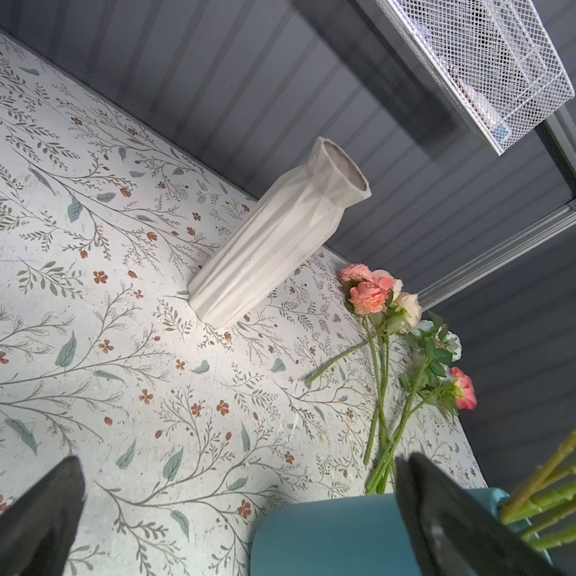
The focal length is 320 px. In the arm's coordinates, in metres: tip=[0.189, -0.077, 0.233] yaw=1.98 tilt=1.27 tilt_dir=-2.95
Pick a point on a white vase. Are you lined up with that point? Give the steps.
White vase: pixel (271, 243)
Where the gripper would land if it went straight down: (54, 553)
Gap right in the image ≈ 0.092 m
Gap up in the image ≈ 0.229 m
Image right, in the arm's axes = (cos(yaw), sin(yaw)) = (cos(1.98), sin(1.98)) = (-0.398, 0.917)
Image up, in the arm's axes = (-sin(yaw), cos(yaw)) = (-0.917, -0.398)
Move = gap right × image right + gap up × image up = 0.092 × (-0.398, 0.917) + 0.229 × (-0.917, -0.398) = (-0.247, -0.007) m
Target = tip + move = (0.189, -0.077) + (-0.247, -0.007) = (-0.058, -0.084) m
Distance to move = √((-0.247)² + (-0.007)²) = 0.247 m
Lined up (within 0.02 m)? 0.247 ≥ 0.02, so no
